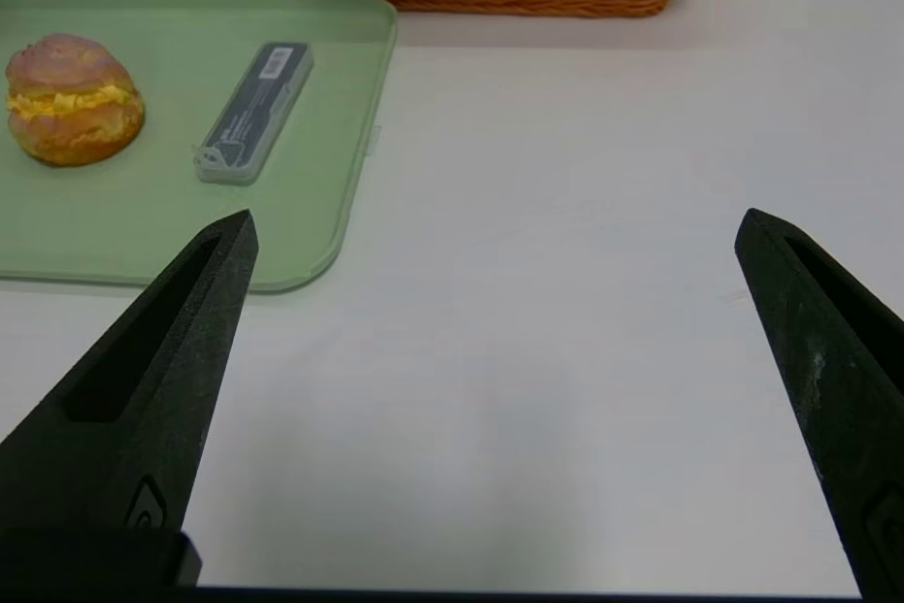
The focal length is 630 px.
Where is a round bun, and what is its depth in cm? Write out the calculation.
Position in the image: (74, 99)
Endpoints: (10, 130), (126, 72)
Span in pixels = sqrt((126 - 10)^2 + (130 - 72)^2) = 130 px
Physical span: about 7.3 cm
Depth = focal length * physical span / span in pixels = 630 * 7.3 / 130 = 35.4 cm
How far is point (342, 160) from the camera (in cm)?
37.3
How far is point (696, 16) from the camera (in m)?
0.456
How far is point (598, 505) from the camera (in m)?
0.245
